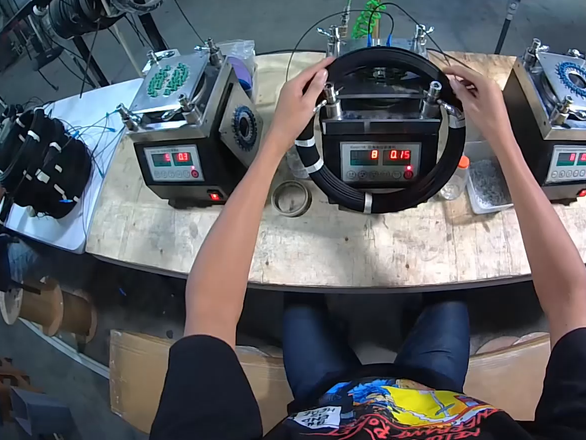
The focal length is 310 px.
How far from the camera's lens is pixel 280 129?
44.0 cm

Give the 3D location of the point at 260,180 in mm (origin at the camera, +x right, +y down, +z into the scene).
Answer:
(-46, -54, 430)

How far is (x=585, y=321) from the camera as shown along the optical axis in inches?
8.72

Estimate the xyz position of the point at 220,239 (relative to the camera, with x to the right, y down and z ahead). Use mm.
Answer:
(-96, 27, 398)

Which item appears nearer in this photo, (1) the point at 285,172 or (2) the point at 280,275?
(2) the point at 280,275

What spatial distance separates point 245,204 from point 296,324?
0.409 metres

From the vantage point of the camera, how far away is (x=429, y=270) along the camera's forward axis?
602 millimetres

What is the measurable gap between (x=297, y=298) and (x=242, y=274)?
17.01 inches

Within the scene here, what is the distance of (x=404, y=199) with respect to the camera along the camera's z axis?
21.78 inches

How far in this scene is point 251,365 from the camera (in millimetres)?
759

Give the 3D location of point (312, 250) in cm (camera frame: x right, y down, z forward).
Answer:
(4.1, 6.7, 67.7)

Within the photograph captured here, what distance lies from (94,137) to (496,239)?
1.399 m

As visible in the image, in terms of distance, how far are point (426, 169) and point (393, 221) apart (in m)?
0.161

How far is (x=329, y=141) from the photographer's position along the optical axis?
55.6cm

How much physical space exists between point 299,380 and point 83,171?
100.1cm

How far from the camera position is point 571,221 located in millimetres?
527

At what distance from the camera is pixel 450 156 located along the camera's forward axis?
1.621 feet

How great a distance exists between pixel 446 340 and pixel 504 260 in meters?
0.224

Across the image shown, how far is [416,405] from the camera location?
1.096 feet
